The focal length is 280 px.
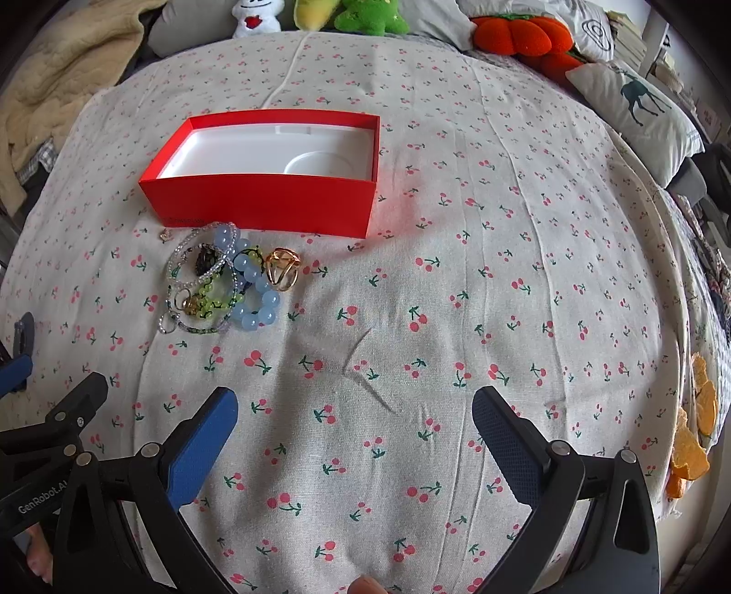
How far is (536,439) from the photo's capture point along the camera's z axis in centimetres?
6.6

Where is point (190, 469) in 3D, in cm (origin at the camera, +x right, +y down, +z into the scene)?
(-5.0, 4.8, 6.3)

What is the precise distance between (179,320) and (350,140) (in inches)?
7.53

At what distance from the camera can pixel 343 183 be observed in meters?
0.159

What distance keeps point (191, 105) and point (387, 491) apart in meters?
0.495

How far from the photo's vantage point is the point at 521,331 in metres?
0.182

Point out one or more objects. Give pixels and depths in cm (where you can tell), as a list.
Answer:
- deer-print pillow (640,105)
- beige blanket (55,77)
- sheet (457,320): 18.3 cm

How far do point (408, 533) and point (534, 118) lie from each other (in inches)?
21.32

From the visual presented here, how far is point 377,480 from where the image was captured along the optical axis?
13.5 centimetres

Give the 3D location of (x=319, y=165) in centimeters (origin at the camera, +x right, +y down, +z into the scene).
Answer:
(-3.0, -11.0, 19.4)

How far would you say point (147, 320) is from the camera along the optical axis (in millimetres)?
165

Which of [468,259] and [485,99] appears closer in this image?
[468,259]

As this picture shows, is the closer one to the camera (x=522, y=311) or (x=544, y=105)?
(x=522, y=311)

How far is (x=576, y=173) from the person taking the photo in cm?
27.1

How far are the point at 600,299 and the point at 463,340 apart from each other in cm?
17.0

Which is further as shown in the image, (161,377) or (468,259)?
(468,259)

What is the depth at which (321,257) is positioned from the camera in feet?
0.646

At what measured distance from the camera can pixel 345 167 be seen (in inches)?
7.58
